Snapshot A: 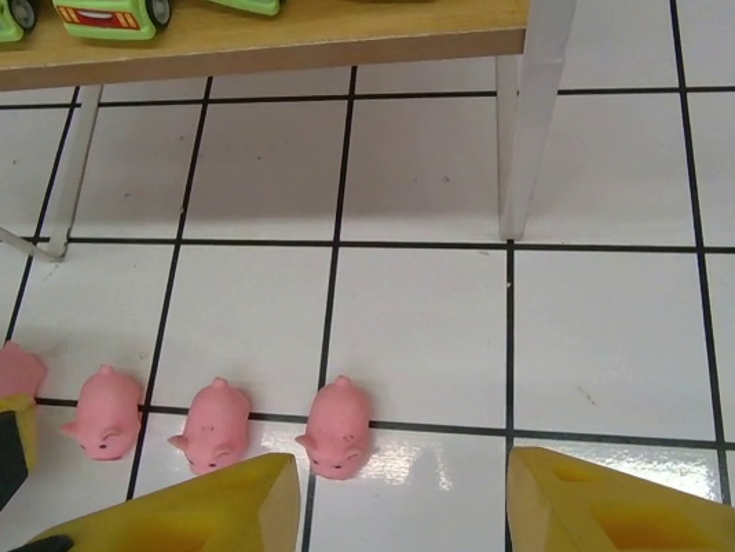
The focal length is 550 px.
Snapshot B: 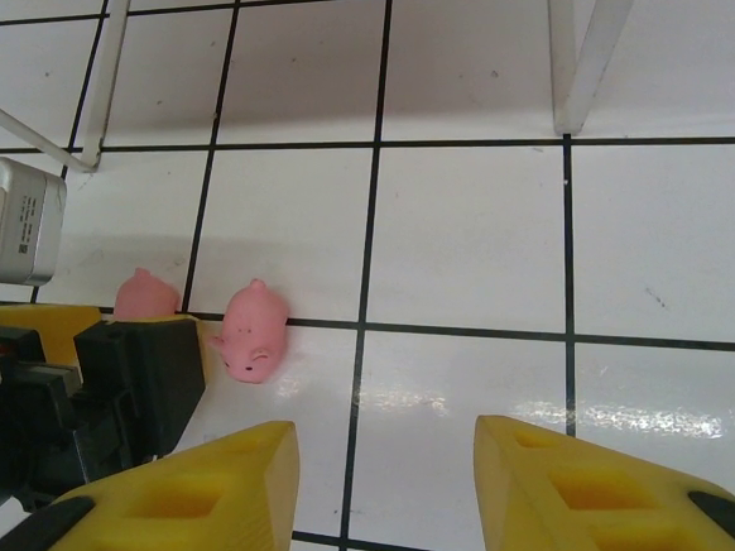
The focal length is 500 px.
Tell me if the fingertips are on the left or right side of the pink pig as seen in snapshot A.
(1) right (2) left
1
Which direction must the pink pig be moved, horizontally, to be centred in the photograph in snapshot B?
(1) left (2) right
2
